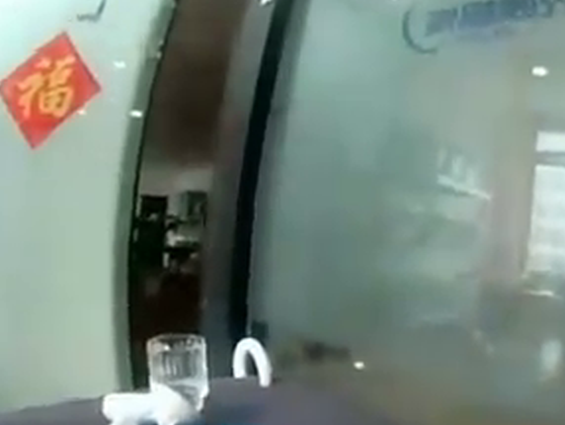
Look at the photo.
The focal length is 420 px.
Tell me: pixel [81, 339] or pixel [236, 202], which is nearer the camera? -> pixel [236, 202]
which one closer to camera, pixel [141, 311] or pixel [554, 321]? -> pixel [554, 321]
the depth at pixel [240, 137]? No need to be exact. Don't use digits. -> seventy-eight centimetres
